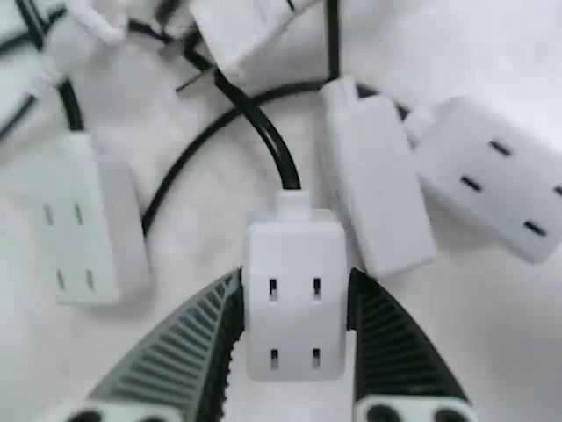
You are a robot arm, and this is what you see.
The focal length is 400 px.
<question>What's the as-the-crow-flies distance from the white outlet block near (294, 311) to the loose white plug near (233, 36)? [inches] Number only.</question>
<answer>3.0</answer>
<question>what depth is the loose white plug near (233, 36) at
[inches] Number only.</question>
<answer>4.3</answer>
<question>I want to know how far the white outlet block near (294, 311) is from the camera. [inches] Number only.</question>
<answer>4.3</answer>
